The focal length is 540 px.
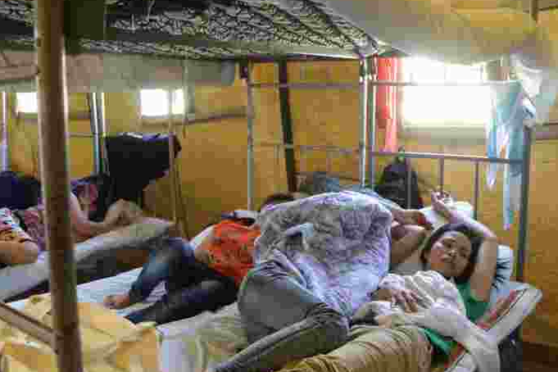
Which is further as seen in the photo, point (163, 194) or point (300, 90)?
point (163, 194)

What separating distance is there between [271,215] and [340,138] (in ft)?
4.34

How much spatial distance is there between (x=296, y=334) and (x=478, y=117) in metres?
2.12

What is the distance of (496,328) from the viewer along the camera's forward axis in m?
2.14

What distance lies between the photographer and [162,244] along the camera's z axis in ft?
8.33

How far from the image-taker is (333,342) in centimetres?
176

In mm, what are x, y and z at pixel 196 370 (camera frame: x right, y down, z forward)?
(-287, 639, 1845)

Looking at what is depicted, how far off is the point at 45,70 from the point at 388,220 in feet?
6.76

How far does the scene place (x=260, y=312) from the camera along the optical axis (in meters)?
1.92

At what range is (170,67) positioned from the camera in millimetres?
3383

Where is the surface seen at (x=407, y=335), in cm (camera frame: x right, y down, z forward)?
(41, 48, 175)

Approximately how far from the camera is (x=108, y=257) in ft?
11.2

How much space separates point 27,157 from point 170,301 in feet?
10.5

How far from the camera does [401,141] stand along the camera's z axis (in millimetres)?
3478

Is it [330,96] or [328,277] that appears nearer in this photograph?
[328,277]

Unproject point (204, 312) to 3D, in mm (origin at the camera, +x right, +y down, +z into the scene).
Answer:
(-327, 552, 2329)

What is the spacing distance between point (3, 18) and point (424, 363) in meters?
1.79

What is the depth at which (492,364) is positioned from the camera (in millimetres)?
1835

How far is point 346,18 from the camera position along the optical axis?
1.40 meters

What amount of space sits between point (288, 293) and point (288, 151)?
2.15 metres

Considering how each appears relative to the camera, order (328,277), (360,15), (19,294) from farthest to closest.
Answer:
(19,294)
(328,277)
(360,15)

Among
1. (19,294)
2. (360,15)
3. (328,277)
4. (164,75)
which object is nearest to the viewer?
(360,15)

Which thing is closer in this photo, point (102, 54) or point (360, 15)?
point (360, 15)
